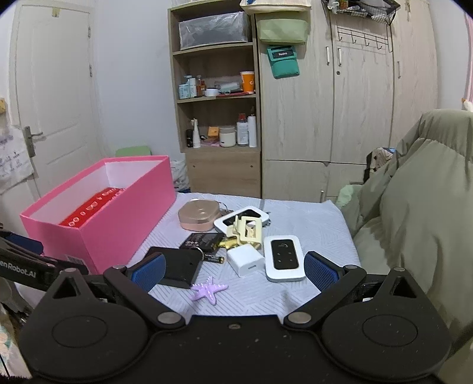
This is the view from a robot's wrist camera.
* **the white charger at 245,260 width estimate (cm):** 4.8
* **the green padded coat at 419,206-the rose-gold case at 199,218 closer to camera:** green padded coat
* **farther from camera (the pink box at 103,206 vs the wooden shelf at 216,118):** wooden shelf
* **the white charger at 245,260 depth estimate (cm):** 31.2
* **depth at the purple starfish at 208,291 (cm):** 28.4
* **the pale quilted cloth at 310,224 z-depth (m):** 0.409
